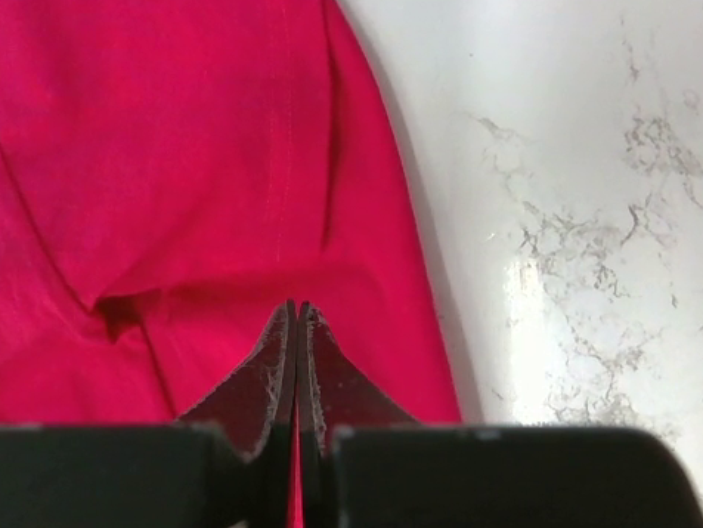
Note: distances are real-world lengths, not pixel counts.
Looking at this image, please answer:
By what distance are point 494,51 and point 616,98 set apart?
0.045 m

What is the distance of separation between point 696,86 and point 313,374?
0.175 metres

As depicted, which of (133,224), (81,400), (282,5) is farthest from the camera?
(81,400)

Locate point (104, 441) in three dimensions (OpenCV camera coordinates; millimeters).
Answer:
(-15, 10, 33)

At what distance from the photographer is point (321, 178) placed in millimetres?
218

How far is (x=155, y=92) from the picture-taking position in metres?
0.219

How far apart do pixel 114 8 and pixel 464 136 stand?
0.474 ft

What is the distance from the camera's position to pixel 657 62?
19.9 cm

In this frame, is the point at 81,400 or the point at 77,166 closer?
the point at 77,166

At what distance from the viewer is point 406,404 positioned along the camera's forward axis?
0.227 metres

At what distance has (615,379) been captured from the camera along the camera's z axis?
222mm

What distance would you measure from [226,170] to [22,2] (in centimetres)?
11.0

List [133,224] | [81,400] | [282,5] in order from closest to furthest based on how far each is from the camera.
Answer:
[282,5], [133,224], [81,400]

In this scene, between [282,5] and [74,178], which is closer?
[282,5]

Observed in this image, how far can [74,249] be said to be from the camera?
9.23 inches

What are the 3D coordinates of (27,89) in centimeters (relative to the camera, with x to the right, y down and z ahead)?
(-13.3, -7.2, 22.4)

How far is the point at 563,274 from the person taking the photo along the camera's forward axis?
0.714ft

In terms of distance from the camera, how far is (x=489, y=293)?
0.223 m

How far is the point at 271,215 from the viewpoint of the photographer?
22.4 centimetres

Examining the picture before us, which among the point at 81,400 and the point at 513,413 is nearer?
the point at 513,413

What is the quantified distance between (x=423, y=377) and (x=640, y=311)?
0.081 metres

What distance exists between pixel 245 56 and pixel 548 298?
144 millimetres

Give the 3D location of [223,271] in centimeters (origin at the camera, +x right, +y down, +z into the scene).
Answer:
(-5.2, 0.3, 23.3)
